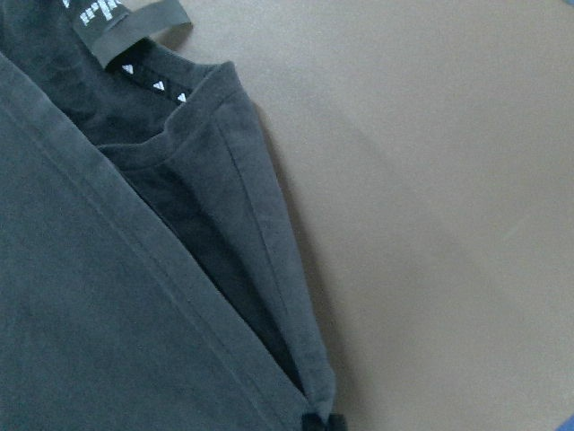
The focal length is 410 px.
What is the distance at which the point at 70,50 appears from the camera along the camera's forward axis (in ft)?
0.79

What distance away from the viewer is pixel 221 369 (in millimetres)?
198

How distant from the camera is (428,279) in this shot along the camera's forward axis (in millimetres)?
198

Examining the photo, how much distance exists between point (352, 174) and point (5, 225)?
19.6 cm

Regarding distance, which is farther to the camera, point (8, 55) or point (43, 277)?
point (8, 55)

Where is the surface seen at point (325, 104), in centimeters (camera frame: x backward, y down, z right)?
(-21.1, -5.6, 1.9)

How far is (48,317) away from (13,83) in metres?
0.13

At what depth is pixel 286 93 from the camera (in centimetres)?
21.4

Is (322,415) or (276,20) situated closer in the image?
(322,415)

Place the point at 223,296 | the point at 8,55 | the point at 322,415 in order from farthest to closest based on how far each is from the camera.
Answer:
the point at 8,55, the point at 223,296, the point at 322,415

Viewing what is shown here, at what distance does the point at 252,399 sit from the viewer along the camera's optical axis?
186mm

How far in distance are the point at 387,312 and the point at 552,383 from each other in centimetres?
7.8

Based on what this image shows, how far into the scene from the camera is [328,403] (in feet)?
0.55

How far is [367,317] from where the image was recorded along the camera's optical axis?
0.20m

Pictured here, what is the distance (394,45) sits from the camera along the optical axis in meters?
0.21

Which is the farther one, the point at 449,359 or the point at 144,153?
the point at 144,153

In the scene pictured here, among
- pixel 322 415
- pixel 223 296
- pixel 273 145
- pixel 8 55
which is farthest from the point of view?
pixel 8 55

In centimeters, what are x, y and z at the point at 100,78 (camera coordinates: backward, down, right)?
(-23.6, -7.7, -10.6)

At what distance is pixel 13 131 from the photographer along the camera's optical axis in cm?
23.5

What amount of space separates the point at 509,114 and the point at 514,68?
0.87 inches

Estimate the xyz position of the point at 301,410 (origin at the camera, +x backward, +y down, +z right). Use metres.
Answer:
(-0.172, 0.081, 0.006)

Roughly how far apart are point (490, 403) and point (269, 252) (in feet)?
0.40

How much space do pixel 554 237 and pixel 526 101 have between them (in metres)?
0.06
